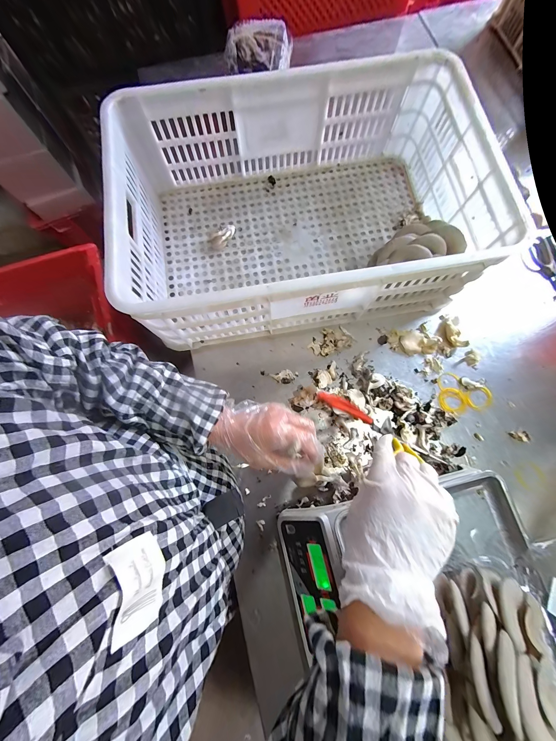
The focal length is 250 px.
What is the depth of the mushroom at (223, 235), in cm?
53.9
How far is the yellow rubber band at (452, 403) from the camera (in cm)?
47.8
